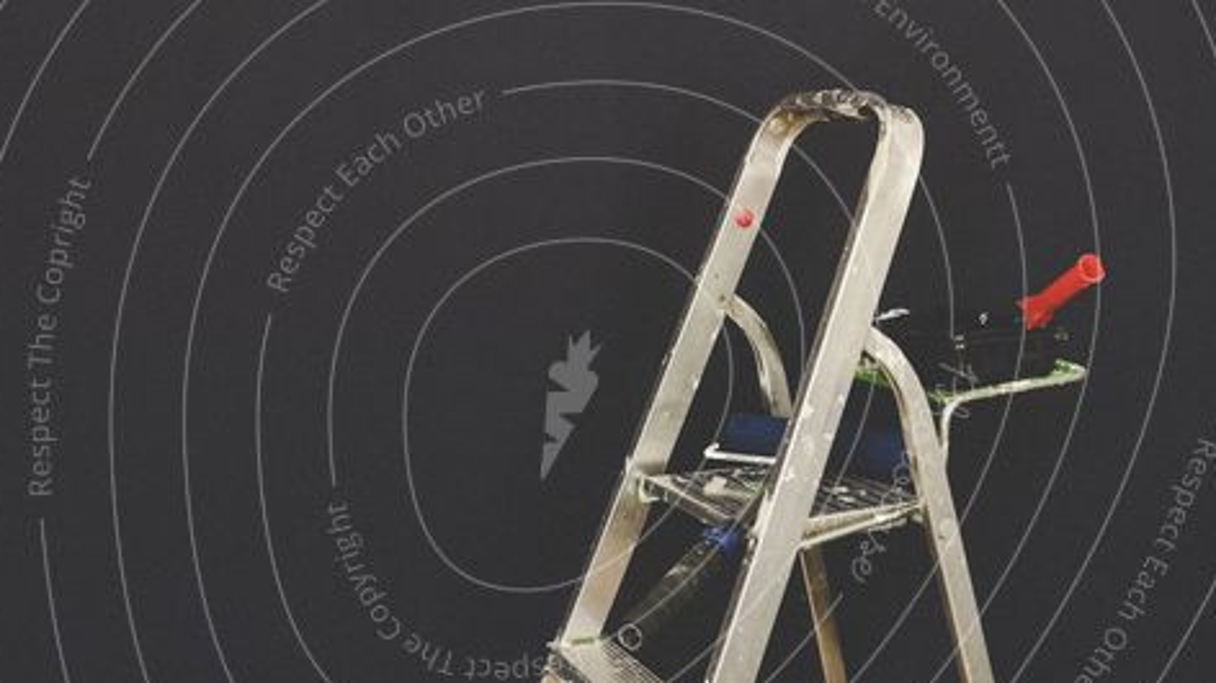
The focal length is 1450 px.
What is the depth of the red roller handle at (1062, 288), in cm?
153.0
